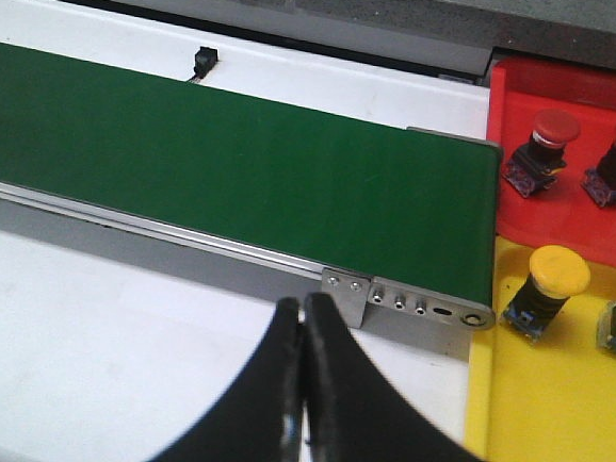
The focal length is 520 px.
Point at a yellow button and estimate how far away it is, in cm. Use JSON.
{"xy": [562, 275], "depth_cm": 34.0}
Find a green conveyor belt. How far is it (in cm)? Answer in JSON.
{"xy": [337, 191], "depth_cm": 39.1}
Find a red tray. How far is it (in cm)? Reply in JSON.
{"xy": [558, 216], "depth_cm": 46.5}
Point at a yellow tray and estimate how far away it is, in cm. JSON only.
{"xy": [558, 398], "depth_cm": 36.2}
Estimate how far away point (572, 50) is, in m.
0.519
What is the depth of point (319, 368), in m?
0.084
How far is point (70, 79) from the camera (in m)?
0.464
